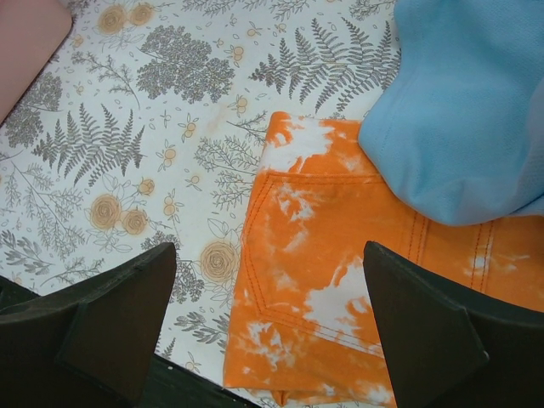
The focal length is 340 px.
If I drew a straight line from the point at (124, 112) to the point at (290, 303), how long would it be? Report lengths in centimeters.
28.4 cm.
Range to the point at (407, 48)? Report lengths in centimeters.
30.0 cm.
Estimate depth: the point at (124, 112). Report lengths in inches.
15.0 in.
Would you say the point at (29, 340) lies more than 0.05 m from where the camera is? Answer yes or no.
Yes.
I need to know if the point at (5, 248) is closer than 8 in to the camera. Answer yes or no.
No.
